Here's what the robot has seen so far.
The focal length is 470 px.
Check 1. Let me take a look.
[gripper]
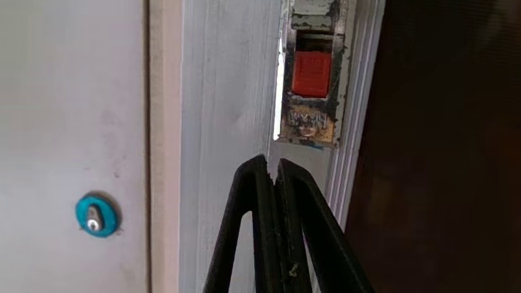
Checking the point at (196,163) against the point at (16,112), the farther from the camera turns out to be the point at (16,112).
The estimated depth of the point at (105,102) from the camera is 45.6 cm.
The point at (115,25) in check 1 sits 42.9 cm from the camera.
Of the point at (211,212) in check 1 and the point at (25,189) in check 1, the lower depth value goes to the point at (211,212) in check 1.
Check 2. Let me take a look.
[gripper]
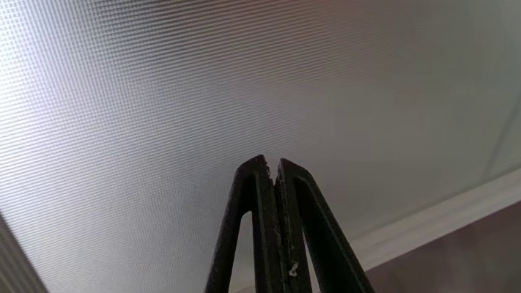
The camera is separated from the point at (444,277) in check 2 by 60.6 cm.
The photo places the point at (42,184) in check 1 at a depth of 50.8 cm.
